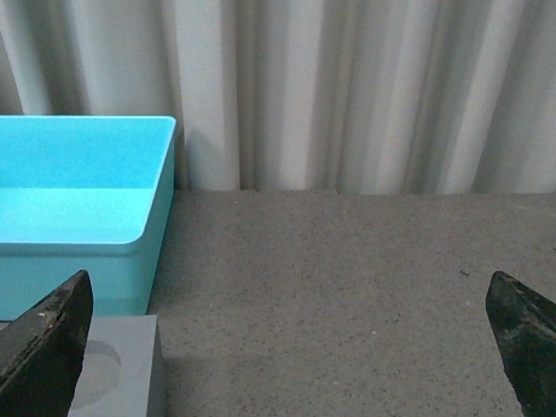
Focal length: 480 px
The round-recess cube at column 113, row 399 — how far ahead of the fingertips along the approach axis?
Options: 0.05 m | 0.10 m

0.10 m

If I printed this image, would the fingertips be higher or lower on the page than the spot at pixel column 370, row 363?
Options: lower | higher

higher

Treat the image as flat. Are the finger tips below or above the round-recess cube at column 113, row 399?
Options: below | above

above

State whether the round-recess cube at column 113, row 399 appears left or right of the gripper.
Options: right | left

left

